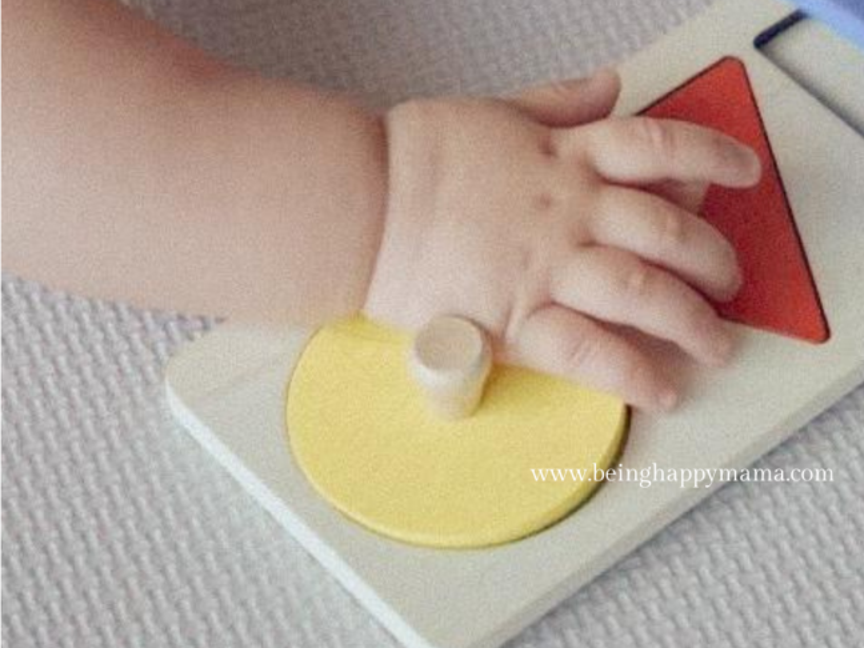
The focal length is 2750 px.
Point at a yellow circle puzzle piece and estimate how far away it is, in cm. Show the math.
Position in the image: (436, 452)
Endpoints: (286, 412), (606, 470)
Apparent size = sqrt((606 - 286)^2 + (470 - 412)^2) = 325 px
Actual size ≈ 7.6 cm
Depth = focal length * actual size / apparent size = 2750 * 7.6 / 325 = 64.3 cm
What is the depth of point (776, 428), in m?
0.66
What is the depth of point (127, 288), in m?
0.66
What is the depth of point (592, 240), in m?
0.66
